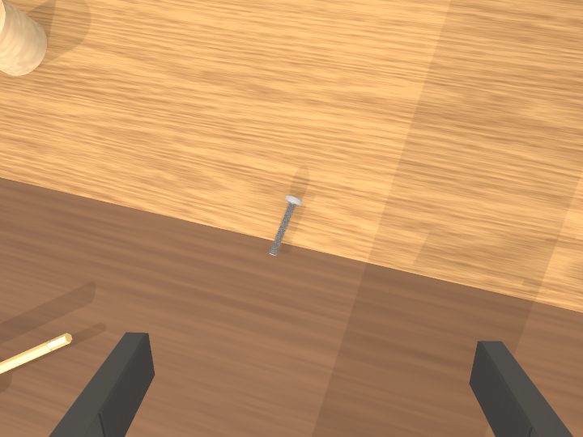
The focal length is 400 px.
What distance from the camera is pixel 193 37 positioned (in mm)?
205

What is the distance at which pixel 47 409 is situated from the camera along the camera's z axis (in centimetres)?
20.3

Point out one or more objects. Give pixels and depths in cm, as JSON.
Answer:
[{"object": "bolt", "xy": [284, 222], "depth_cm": 18.5}]

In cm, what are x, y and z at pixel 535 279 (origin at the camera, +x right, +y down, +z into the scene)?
(10.3, 2.6, 17.1)

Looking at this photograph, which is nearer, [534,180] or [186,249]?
[534,180]

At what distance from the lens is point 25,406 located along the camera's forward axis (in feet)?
0.674

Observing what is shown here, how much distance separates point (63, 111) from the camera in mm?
214

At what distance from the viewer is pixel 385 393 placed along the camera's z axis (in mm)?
178

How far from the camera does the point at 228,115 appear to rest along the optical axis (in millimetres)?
199

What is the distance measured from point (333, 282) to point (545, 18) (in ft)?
0.492

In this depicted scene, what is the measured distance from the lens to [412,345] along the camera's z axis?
6.99 inches

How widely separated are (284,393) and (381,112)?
13.7 cm

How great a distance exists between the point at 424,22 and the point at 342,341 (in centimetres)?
15.2

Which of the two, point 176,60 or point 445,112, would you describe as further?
point 176,60

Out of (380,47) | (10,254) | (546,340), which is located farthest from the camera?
(10,254)

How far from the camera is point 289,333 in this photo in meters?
0.187

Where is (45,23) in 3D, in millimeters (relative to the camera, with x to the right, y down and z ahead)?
(-134, -107, 220)

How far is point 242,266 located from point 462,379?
0.109 meters
